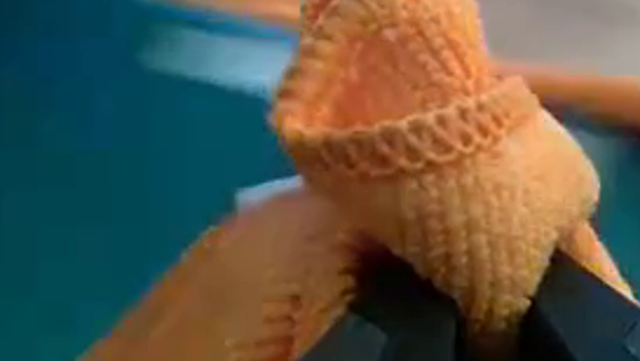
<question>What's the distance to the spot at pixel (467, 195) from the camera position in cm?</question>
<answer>7.9 cm</answer>
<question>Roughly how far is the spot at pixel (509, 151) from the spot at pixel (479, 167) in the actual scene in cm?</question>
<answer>0.5 cm</answer>
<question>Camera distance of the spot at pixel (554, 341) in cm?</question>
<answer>6.9 cm</answer>
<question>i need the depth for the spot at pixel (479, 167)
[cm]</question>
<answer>8.0 cm</answer>
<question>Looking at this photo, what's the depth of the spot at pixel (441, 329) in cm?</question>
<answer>7.2 cm</answer>
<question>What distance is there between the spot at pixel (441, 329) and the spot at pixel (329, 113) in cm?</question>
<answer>2.7 cm</answer>
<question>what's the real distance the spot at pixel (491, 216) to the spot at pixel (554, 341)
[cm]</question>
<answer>1.5 cm</answer>
